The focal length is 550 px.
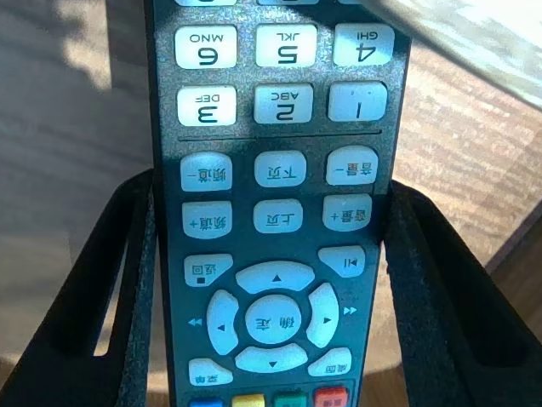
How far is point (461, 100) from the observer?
179mm

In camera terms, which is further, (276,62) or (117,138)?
(117,138)

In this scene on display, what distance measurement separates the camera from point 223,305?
126mm

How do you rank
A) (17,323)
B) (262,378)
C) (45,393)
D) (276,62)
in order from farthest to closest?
(17,323) → (262,378) → (276,62) → (45,393)

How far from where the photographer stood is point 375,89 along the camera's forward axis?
115 millimetres

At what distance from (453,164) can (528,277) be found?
54 millimetres

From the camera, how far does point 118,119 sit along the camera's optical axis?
0.499 feet

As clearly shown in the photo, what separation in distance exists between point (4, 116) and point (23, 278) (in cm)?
5.5

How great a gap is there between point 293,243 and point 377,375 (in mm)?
126

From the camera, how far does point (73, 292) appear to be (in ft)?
0.297

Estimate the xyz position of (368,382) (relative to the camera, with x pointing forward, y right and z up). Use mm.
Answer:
(225, 39, -72)

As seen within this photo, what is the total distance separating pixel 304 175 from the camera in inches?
4.67

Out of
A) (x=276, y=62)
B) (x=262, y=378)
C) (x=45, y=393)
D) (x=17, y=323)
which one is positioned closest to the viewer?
(x=45, y=393)

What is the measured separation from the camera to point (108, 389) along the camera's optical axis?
76 millimetres

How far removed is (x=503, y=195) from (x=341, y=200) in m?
0.105

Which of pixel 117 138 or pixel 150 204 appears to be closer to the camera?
pixel 150 204

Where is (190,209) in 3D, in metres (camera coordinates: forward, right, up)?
(0.116, -0.017, -0.001)

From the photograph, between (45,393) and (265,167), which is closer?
(45,393)

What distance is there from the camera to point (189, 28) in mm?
104

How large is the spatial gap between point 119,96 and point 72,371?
0.295 ft

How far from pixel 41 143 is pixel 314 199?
3.17 inches

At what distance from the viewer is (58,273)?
6.82 inches

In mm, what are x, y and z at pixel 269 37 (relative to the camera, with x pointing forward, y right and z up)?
(107, 0, 32)
